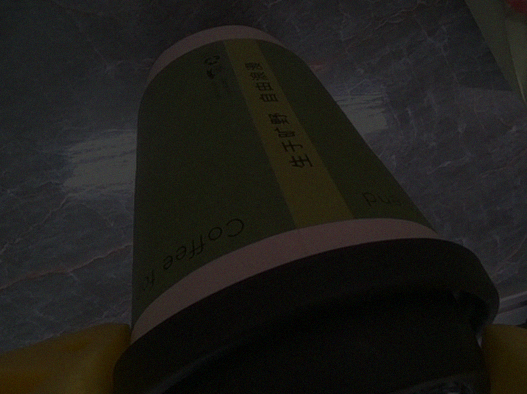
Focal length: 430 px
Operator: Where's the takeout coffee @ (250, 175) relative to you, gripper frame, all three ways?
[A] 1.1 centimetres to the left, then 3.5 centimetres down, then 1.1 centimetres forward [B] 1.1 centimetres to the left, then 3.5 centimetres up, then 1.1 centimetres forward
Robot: B
